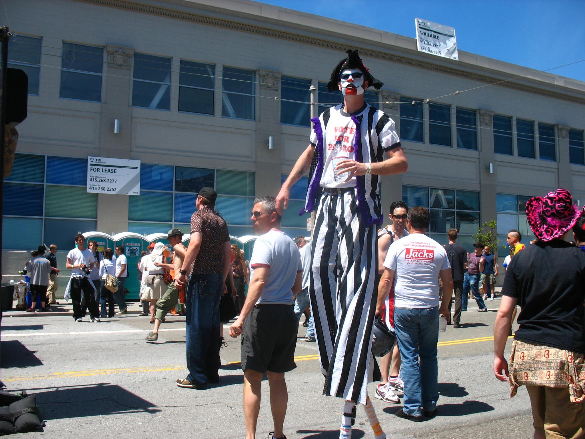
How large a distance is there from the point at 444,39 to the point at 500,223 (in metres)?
9.91

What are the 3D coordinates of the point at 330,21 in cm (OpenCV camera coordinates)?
(167, -878, 2319)

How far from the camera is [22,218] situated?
1805 centimetres

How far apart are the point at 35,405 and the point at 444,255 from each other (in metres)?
3.93

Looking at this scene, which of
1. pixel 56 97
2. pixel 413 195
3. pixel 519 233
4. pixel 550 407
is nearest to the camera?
pixel 550 407

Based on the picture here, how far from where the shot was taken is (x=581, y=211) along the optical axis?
3.21 m

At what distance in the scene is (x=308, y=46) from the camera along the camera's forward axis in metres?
22.7

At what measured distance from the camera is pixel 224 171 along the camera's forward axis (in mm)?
21047

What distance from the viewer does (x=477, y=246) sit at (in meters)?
15.8

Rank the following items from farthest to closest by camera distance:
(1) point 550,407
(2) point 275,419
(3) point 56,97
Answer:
(3) point 56,97 > (2) point 275,419 > (1) point 550,407

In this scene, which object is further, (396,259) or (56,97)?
(56,97)

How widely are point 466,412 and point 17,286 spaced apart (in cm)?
1312

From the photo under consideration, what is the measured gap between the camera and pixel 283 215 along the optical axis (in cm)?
2270

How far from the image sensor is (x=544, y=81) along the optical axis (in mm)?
28969

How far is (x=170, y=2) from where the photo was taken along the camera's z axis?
20.0m

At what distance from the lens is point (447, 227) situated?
85.3 feet

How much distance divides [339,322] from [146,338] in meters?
6.23

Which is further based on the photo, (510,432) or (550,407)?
(510,432)

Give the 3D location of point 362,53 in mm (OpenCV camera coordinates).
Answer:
(3221, -7692, 24266)

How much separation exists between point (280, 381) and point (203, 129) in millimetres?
17692

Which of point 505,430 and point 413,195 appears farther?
point 413,195

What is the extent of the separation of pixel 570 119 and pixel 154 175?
79.1 ft

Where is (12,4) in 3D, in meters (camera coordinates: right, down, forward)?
(-9.63, -7.40, 18.06)
